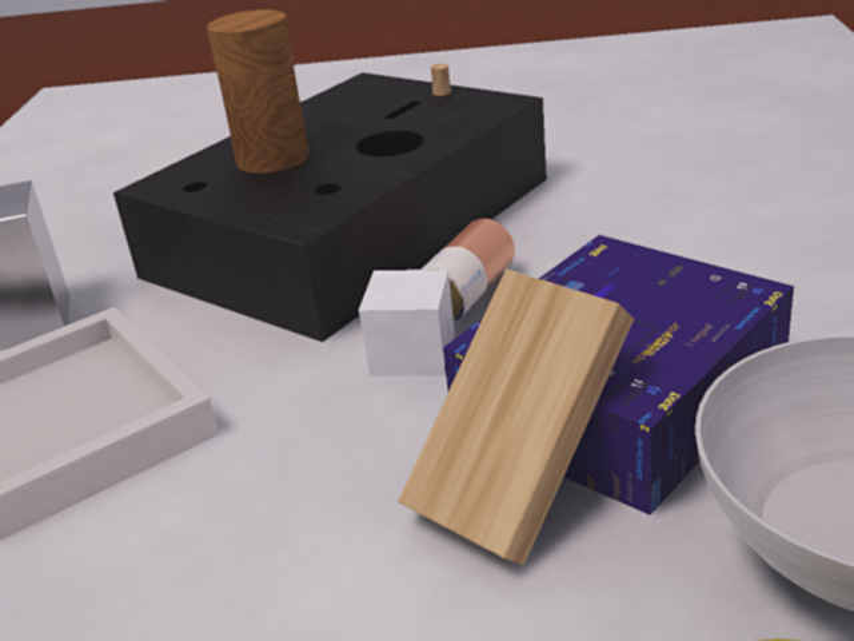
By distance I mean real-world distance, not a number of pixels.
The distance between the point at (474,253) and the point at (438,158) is 60 mm.
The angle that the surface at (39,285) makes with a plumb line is 0°.
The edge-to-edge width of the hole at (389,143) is 33 mm.
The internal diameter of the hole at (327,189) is 12 mm.
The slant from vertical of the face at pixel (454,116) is 90°.
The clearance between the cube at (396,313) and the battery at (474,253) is 5 mm.
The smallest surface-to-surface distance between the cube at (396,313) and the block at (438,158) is 19 mm.
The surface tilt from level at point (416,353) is 90°.
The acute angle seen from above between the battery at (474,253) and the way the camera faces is 33°.
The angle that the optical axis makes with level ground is 31°.
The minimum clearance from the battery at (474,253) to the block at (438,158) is 16 mm.
